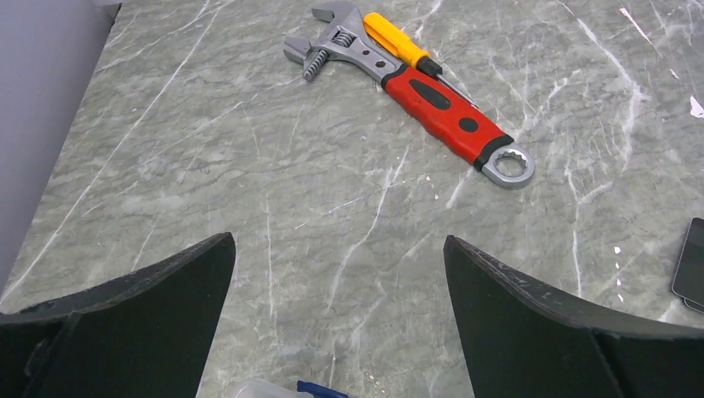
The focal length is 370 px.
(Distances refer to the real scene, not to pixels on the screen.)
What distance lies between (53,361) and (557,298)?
10.1 centimetres

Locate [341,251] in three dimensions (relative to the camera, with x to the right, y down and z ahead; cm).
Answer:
(-0.7, 3.4, 24.0)

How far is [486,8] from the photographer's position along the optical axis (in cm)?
34.8

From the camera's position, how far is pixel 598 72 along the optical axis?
0.959ft

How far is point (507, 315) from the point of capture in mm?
89

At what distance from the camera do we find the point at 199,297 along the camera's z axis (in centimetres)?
11.8

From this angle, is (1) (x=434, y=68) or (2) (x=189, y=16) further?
(2) (x=189, y=16)

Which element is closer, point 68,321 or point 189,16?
point 68,321

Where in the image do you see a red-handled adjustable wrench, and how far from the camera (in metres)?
(418, 100), 0.278 metres

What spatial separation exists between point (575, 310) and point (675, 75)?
310mm

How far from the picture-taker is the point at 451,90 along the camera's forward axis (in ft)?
0.932

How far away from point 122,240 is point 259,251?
10.4cm

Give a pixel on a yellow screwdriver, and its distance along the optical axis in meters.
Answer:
[406,44], 0.312 meters

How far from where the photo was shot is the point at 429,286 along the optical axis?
0.728ft

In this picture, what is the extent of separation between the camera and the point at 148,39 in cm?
38.5

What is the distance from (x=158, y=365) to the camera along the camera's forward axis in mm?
93

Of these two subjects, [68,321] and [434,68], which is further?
[434,68]

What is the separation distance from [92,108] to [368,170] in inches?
10.62

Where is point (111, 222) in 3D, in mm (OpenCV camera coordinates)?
(-179, 18, 273)
